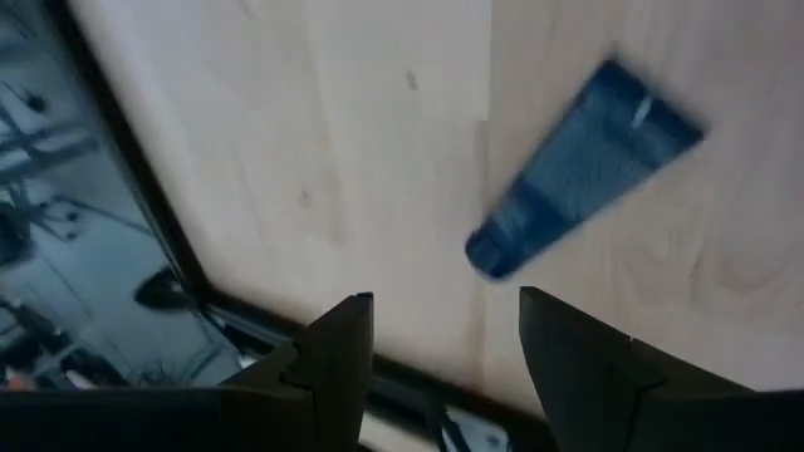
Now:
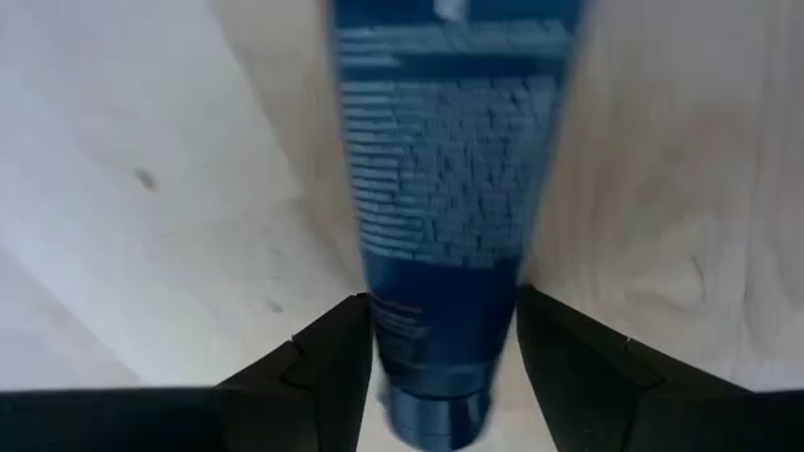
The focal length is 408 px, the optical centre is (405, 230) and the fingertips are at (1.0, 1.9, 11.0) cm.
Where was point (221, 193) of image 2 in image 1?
[443, 101]
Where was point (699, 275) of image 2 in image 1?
[671, 244]
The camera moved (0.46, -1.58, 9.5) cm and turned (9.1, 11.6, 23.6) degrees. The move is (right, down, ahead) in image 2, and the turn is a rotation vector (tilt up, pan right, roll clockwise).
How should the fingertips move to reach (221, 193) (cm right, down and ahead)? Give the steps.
Same point in image 1: (443, 101)
Lens distortion: small
With the camera's turn undone = (443, 101) rotated by (-9.1, -11.6, -23.6) degrees = (322, 179)
Parallax in x = 322 - 221 = 101 px
Pixels from centre = 322 - 405 = -83 px
Depth = (focal length * move right - pixels from centre * move ahead) / parallax = (408 * 0.46 - (-83) * 9.5) / 101 = (187.68 - (-788.5)) / 101 = 976.18 / 101 = 9.7 cm
Right of the camera = (x - centre x) * depth / focal length = (221 - 405) * 9.7 / 408 = -4.4 cm
Down from the camera = (y - centre y) * depth / focal length = (193 - 230) * 9.7 / 408 = -0.9 cm
From the fingertips = (right, down, depth) - fingertips = (-4.4, -0.9, 9.7) - (1.0, 1.9, 11.0) = (-5.4, -2.8, -1.3) cm
If I closed now, would that point be between the fingertips? no
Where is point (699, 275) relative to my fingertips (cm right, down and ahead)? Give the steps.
Same point in image 1: (671, 244)
Lens distortion: small
With the camera's turn undone = (671, 244) rotated by (-9.1, -11.6, -23.6) degrees = (565, 221)
Parallax in x = 565 - 699 = -134 px
Pixels from centre = 565 - 405 = 160 px
Depth = (focal length * move right - pixels from centre * move ahead) / parallax = (408 * 0.46 - 160 * 9.5) / (-134) = (187.68 - 1520) / (-134) = -1332.32 / (-134) = 9.9 cm
Right of the camera = (x - centre x) * depth / focal length = (699 - 405) * 9.9 / 408 = 7.1 cm
Down from the camera = (y - centre y) * depth / focal length = (275 - 230) * 9.9 / 408 = 1.1 cm
From the fingertips = (right, down, depth) - fingertips = (7.1, 1.1, 9.9) - (1.0, 1.9, 11.0) = (6.1, -0.8, -1.1) cm
If I closed now, would that point be between the fingertips? no
